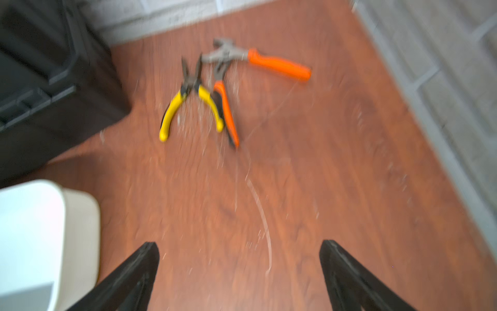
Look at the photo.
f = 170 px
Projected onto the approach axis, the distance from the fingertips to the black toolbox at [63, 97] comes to 6.3 inches.
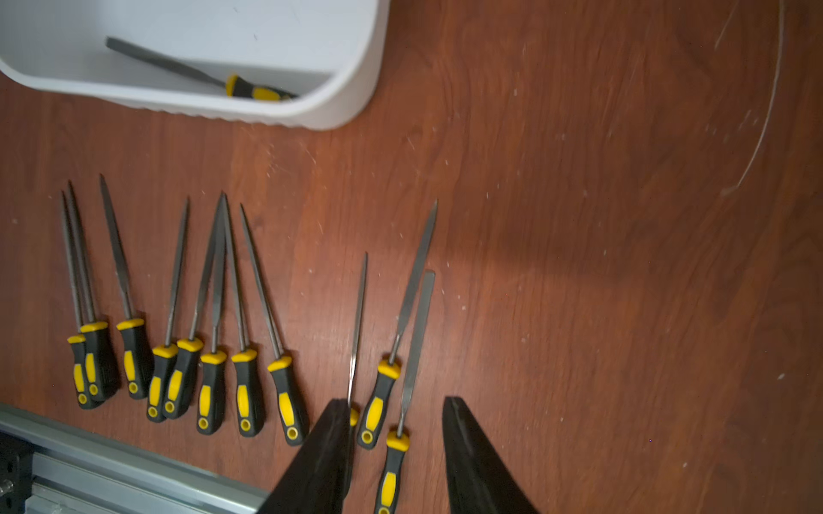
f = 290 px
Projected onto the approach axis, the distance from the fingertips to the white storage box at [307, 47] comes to 7.0 inches.
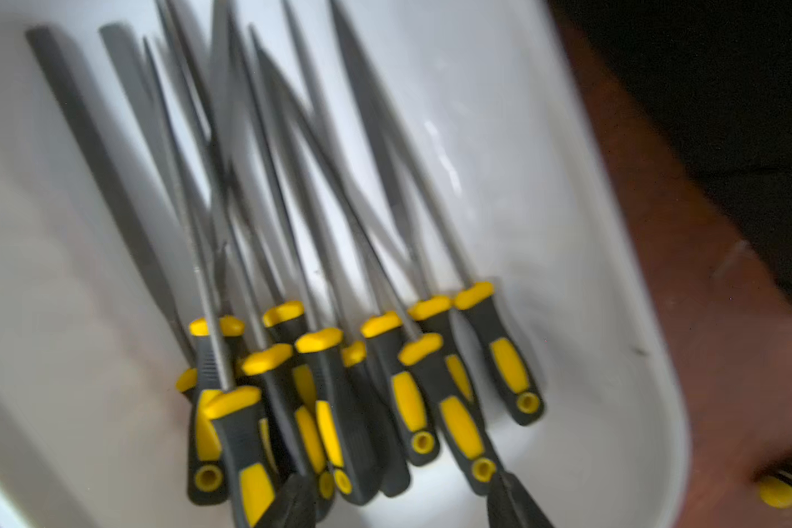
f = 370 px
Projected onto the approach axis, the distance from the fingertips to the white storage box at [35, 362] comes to 0.8 inches.
